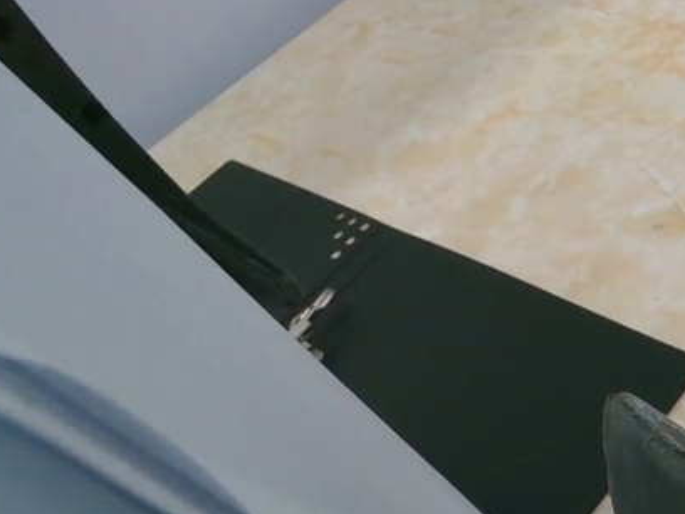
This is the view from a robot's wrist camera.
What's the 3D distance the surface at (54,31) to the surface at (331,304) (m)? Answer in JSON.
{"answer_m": 0.463}

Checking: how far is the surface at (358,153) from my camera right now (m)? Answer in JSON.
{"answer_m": 0.612}

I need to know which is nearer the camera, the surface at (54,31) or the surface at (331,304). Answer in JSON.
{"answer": "surface at (331,304)"}

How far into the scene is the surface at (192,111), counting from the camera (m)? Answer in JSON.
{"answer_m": 0.864}

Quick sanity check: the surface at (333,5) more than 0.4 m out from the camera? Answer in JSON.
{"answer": true}

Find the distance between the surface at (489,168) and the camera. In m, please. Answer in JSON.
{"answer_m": 0.517}

